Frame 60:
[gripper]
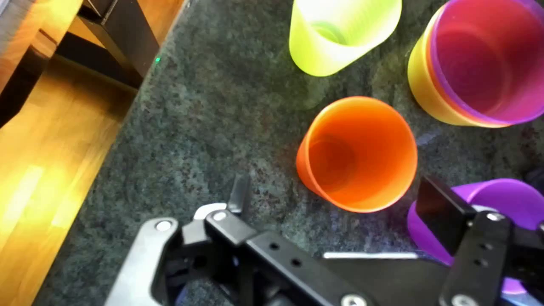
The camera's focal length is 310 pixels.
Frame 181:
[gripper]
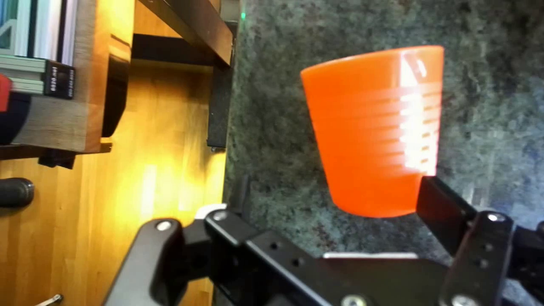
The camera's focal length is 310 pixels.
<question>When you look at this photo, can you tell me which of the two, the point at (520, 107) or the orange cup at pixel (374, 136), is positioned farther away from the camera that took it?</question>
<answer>the point at (520, 107)</answer>
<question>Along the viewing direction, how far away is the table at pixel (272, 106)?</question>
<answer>0.224 m</answer>
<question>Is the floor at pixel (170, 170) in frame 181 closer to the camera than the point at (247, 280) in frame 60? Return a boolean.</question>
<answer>false</answer>
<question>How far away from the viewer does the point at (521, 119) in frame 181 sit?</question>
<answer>0.205 m</answer>
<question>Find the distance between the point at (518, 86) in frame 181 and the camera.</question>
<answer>0.204 m</answer>
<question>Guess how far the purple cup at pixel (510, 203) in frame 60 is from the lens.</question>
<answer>0.235 m</answer>
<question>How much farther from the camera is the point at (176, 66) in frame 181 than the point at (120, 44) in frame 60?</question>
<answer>0.552 m</answer>
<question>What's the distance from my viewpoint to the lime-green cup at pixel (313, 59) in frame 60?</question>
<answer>0.252 m</answer>
